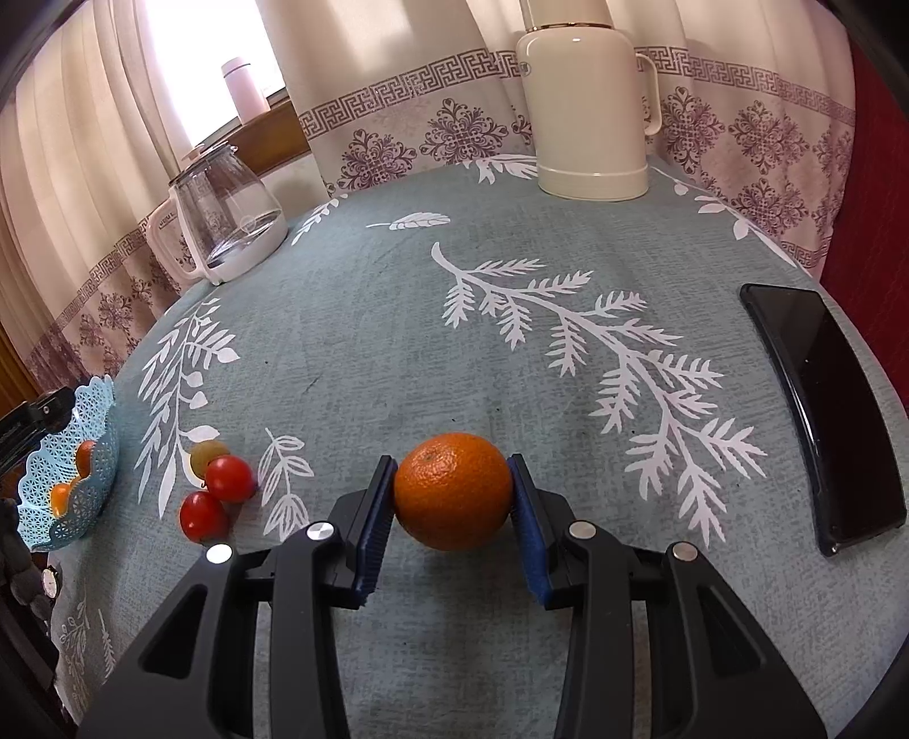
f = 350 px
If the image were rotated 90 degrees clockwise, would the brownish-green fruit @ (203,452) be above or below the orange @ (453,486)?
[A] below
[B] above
B
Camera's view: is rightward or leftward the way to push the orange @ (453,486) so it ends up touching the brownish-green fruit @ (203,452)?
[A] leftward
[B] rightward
A
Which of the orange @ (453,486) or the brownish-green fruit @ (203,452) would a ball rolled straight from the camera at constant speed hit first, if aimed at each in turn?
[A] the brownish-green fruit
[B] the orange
B
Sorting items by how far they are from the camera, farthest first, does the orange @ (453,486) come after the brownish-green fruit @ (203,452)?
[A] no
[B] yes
B
